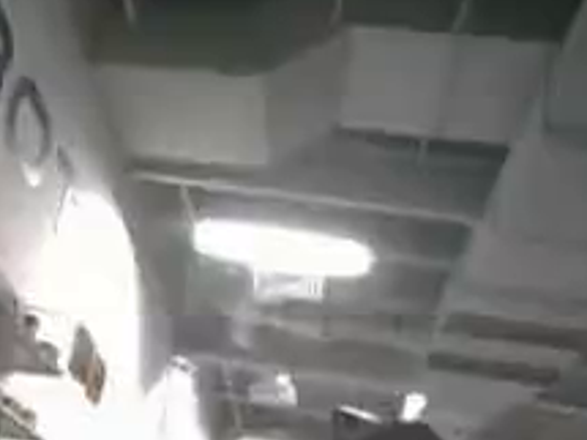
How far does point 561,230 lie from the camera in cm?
648.1

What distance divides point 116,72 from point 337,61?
1.379 meters

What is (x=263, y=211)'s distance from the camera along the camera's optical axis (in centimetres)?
775.2

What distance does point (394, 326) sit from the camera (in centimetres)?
908.7

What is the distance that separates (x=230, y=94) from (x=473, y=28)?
4.728ft

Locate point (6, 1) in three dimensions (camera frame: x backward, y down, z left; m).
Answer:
(-3.978, -0.999, 1.306)

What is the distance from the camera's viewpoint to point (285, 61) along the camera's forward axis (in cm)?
542.4

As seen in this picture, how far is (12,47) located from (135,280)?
3.676m

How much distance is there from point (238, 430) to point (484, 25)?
5.833 metres

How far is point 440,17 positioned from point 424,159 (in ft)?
5.517

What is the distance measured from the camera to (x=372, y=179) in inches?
272.41

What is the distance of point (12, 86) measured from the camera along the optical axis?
4194 mm

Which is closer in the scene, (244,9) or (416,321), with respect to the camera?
(244,9)

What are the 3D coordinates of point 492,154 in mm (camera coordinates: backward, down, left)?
(-6920, -476, -1407)

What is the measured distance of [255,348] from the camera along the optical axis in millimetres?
9594

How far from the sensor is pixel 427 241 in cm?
777.5

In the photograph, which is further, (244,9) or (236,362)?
(236,362)

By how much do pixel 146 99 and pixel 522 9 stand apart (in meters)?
2.307

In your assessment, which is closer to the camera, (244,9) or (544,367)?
(244,9)

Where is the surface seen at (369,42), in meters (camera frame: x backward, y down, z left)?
(-5.612, -1.067, -0.435)

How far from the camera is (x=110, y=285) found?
6.664 metres
